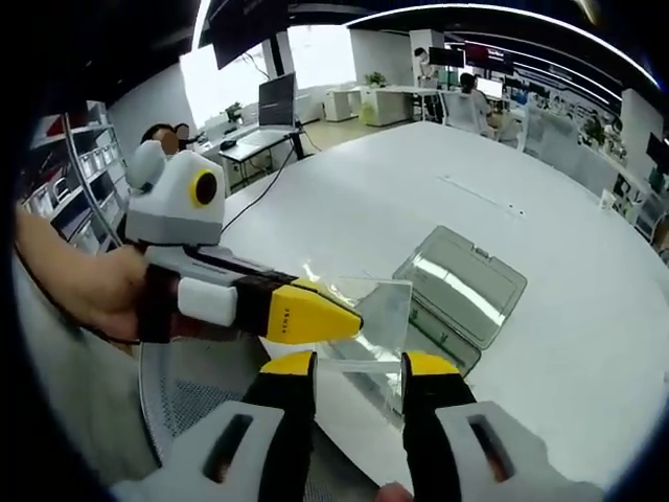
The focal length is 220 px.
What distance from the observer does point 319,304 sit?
10.4 cm

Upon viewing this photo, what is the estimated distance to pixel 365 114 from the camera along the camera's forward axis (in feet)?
11.640

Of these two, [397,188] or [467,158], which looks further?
[467,158]

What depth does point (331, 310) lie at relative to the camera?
0.351 feet

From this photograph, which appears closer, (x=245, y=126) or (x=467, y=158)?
(x=467, y=158)

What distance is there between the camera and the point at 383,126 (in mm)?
3585

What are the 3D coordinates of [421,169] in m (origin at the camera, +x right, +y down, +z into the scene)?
(0.212, -0.257, 0.611)

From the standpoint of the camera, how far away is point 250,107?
226.6 centimetres

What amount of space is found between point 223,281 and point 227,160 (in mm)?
2213

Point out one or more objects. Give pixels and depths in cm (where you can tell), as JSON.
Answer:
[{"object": "white table", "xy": [418, 178], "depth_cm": 57.5}, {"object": "grey mesh seat", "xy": [194, 407]}, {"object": "clear guide fixture", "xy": [461, 293]}, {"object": "divider", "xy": [368, 319], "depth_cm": 12.3}]

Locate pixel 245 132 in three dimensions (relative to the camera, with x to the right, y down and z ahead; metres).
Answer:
(-0.997, -1.144, 1.651)

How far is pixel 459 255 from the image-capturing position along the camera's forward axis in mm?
292

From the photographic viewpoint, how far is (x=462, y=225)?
1.389 ft

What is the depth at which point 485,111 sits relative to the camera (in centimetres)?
160.4

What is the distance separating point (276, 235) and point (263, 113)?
0.738 meters

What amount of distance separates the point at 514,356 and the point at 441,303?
147 mm

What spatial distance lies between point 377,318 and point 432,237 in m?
0.233

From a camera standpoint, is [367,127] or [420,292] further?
[367,127]
